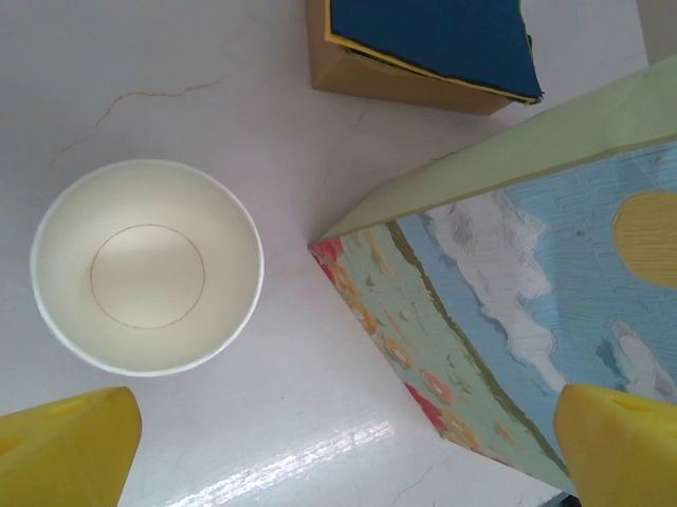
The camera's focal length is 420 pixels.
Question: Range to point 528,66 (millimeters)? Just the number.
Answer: 368

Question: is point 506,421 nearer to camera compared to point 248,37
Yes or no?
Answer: Yes

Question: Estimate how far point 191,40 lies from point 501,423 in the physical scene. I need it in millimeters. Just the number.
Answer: 335

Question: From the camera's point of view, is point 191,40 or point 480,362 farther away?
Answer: point 191,40

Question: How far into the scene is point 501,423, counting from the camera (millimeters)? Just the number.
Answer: 249

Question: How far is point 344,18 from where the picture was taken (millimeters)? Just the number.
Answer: 286

